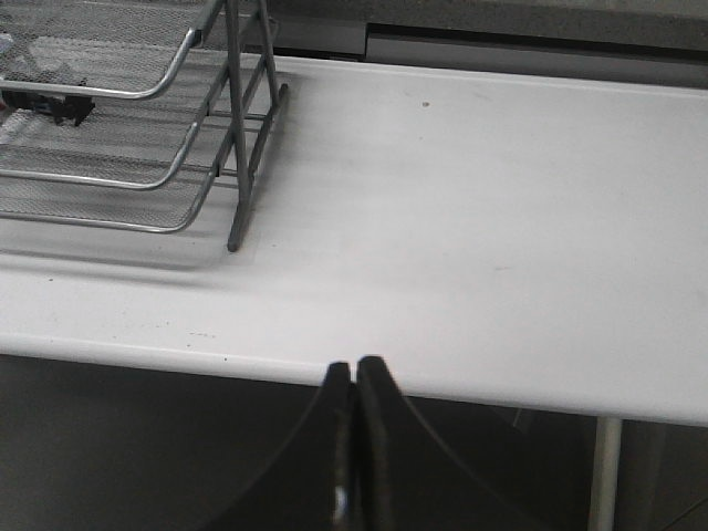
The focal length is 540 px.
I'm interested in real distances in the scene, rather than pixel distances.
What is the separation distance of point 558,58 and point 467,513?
2.408ft

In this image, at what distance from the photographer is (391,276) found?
483mm

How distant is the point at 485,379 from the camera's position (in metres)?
0.412

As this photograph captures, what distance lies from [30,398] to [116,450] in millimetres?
188

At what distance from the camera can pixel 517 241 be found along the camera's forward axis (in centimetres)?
51.4

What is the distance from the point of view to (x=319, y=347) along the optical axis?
1.411 ft

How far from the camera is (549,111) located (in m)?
0.670

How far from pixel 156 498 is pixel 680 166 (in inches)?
40.77

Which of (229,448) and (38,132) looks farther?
(229,448)

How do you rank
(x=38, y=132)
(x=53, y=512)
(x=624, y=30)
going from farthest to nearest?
1. (x=53, y=512)
2. (x=624, y=30)
3. (x=38, y=132)

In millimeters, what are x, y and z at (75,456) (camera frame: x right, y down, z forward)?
(-549, 393, 1063)

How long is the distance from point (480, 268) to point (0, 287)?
0.417 m

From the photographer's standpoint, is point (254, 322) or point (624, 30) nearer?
point (254, 322)

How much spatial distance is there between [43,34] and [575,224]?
19.53 inches

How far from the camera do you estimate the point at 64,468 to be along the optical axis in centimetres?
105.6

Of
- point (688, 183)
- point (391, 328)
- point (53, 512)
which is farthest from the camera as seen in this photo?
point (53, 512)

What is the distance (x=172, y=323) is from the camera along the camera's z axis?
44.4cm

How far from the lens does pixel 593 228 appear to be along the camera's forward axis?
0.528 metres

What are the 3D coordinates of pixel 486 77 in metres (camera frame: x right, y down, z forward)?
(0.168, -0.231, 0.715)

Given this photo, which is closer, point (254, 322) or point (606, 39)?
point (254, 322)

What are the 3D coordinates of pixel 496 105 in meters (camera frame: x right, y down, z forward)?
(0.171, -0.184, 0.676)

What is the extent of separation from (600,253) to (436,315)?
0.174 meters

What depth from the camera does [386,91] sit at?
0.697 metres
